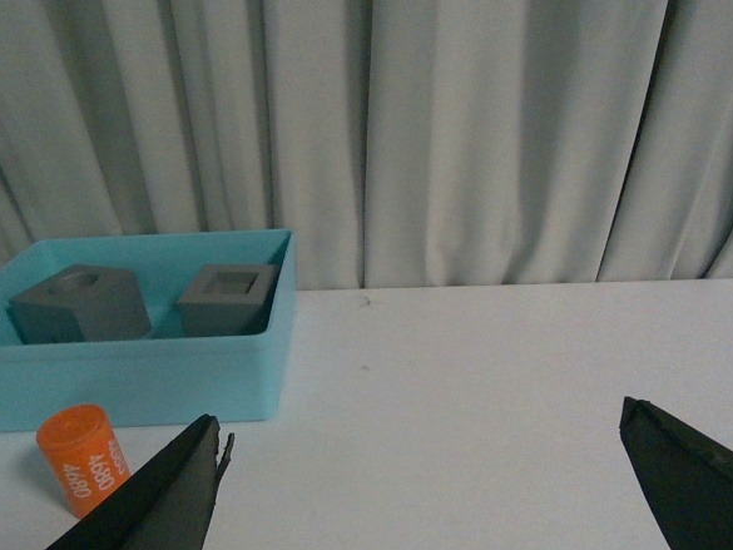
**What planar nudge makes the fingers point straight at the cylinder?
(A) right: 207 mm and up: 200 mm
(B) left: 207 mm and up: 200 mm
(C) left: 207 mm and down: 200 mm
(D) right: 207 mm and down: 200 mm**
(C)

**From the fingertips, how far forward (along the gripper axis) is the cylinder?
(A) 175 mm
(B) 362 mm
(C) 85 mm**
(A)

